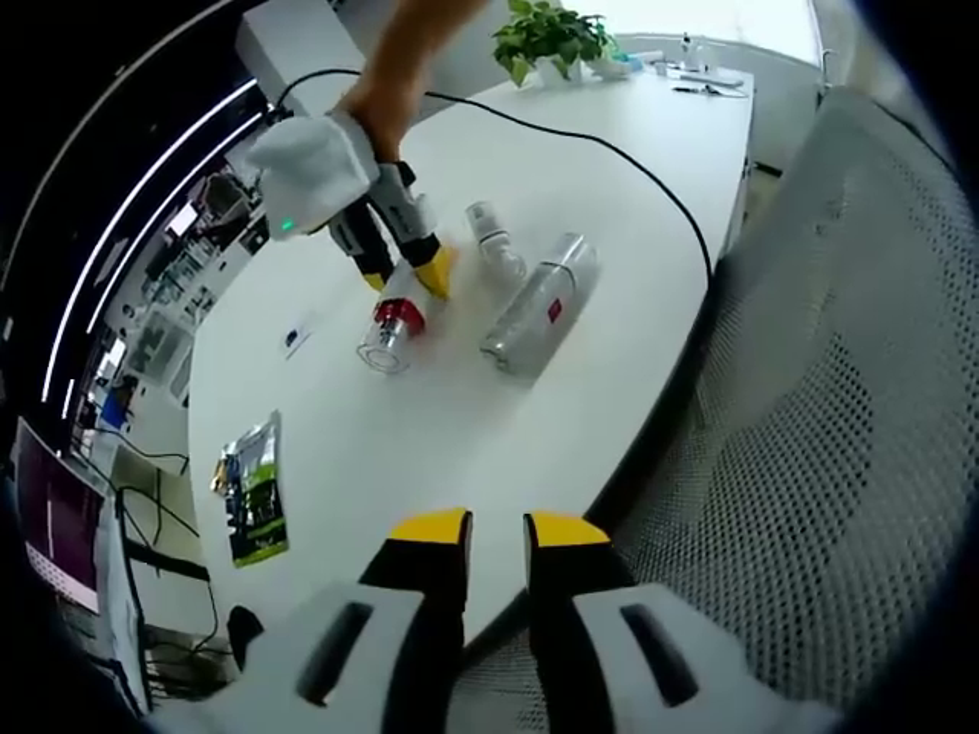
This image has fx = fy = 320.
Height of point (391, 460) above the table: 0.0 cm.
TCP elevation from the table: 5.9 cm.
